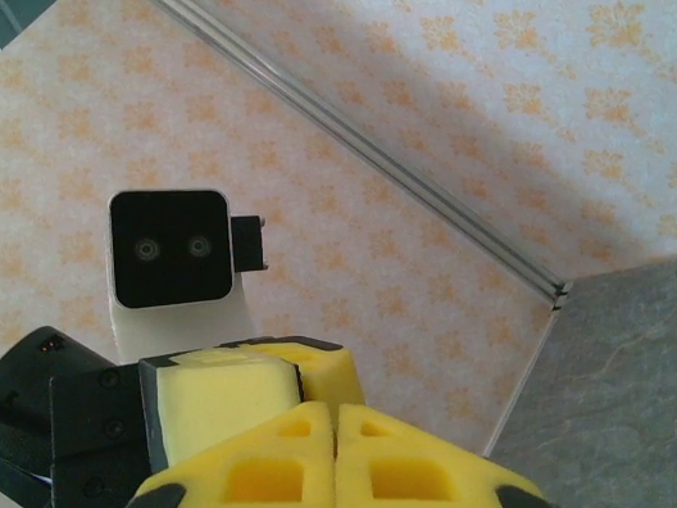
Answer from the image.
Input: Looking at this photo, what's the depth of the spot at (389, 331)?
[A] 80.6 cm [B] 57.4 cm [C] 113.3 cm
Output: A
Input: Looking at this photo, what's the depth of the spot at (117, 334)?
[A] 30.8 cm [B] 17.2 cm
Output: B
Input: Looking at this photo, what's the depth of the spot at (254, 381)?
[A] 22.2 cm [B] 100.3 cm [C] 47.2 cm [D] 10.4 cm
Output: D
Input: Looking at this photo, what's the depth of the spot at (27, 213)?
[A] 149.1 cm [B] 102.4 cm [C] 48.3 cm [D] 70.4 cm
Output: D
Input: Looking at this photo, what's the depth of the spot at (540, 341)?
[A] 228.7 cm [B] 79.4 cm [C] 388.1 cm [D] 134.7 cm
Output: B
Input: Looking at this photo, what's the depth of the spot at (314, 32)?
[A] 292.6 cm [B] 68.5 cm [C] 141.6 cm
Output: B
Input: What's the depth of the spot at (585, 4) in this frame?
[A] 43.8 cm [B] 63.2 cm
Output: A
